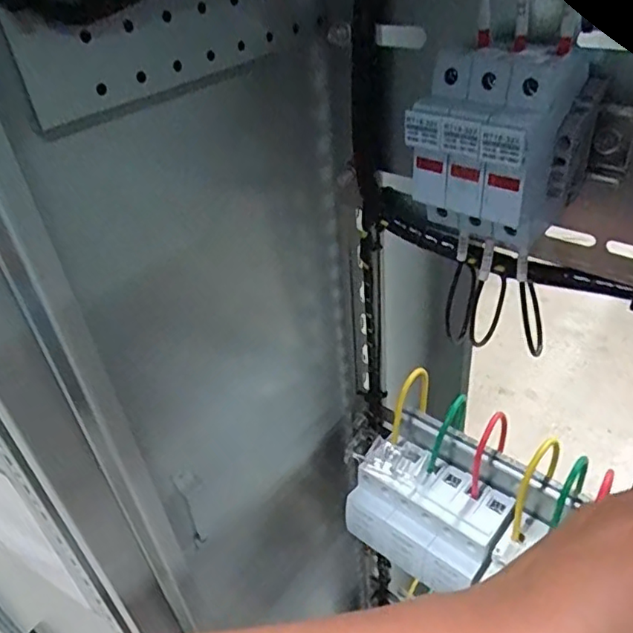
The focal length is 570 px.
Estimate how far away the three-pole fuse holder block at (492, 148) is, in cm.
24.8
